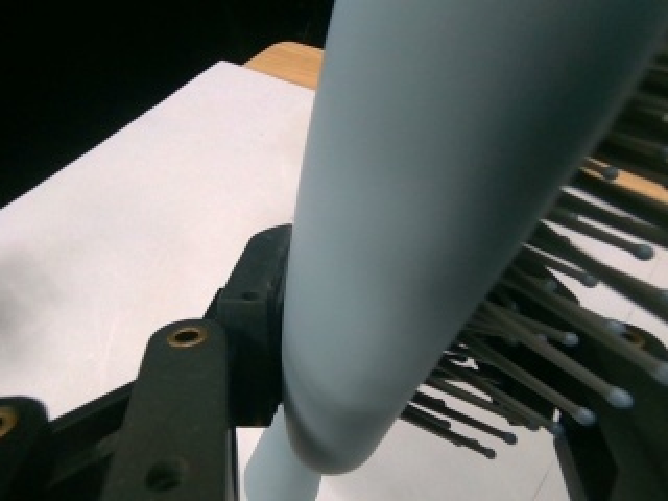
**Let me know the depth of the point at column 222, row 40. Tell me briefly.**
The point at column 222, row 40 is at a depth of 1322 millimetres.

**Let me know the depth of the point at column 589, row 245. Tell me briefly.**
The point at column 589, row 245 is at a depth of 305 millimetres.

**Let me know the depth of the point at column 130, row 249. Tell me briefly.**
The point at column 130, row 249 is at a depth of 388 millimetres.

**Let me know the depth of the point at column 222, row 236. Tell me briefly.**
The point at column 222, row 236 is at a depth of 376 millimetres.

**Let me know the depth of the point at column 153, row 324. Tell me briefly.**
The point at column 153, row 324 is at a depth of 331 millimetres.

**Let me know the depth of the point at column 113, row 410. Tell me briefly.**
The point at column 113, row 410 is at a depth of 66 millimetres.

